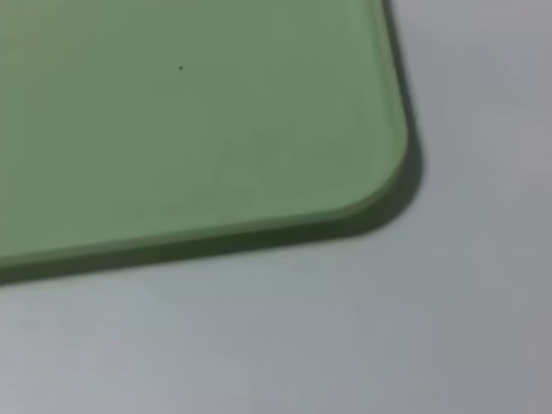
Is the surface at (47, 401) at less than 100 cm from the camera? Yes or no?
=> yes
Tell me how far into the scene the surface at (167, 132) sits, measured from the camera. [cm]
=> 45
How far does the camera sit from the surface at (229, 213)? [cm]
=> 42
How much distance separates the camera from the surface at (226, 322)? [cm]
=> 40
